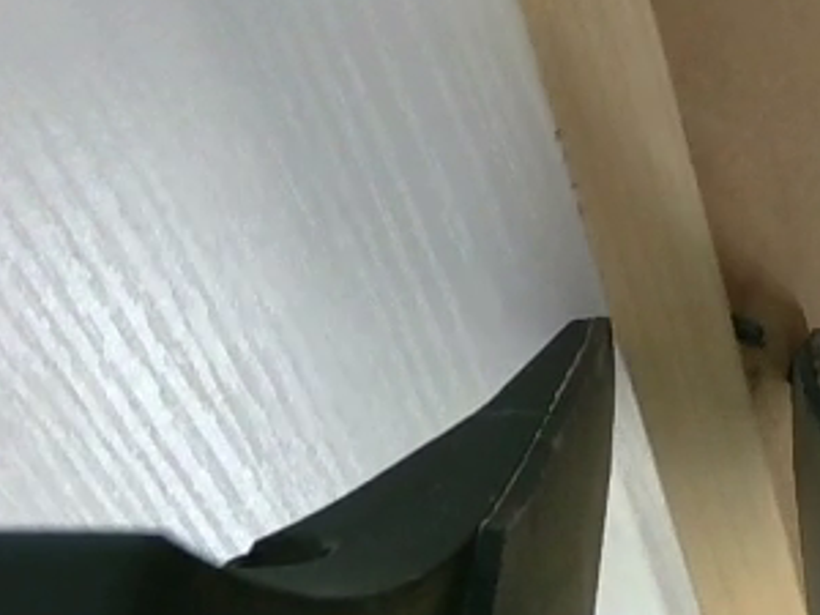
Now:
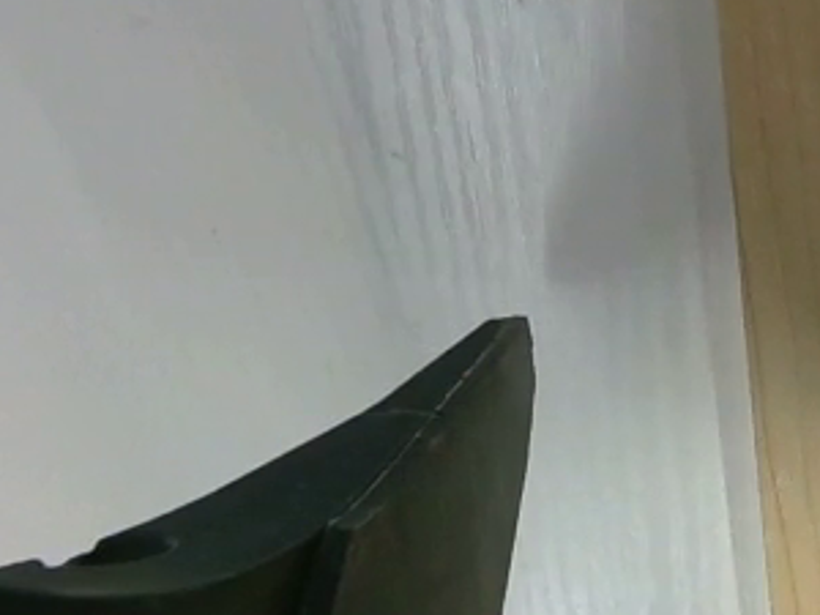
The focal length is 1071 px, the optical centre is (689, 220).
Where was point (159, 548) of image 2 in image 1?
on the gripper
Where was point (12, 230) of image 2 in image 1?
out of view
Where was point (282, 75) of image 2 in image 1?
out of view
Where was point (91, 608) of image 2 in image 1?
on the gripper
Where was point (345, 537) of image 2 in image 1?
on the gripper
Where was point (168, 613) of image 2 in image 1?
on the gripper
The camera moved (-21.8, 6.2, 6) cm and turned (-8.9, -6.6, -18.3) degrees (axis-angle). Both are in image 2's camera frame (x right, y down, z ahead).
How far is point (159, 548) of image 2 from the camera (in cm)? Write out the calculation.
Same point in image 1: it moves with the camera, so can't triangulate
Estimated depth ~ 7.4 cm
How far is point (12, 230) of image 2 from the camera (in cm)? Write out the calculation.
Same point in image 1: out of view, so can't triangulate
Estimated depth ~ 16.3 cm
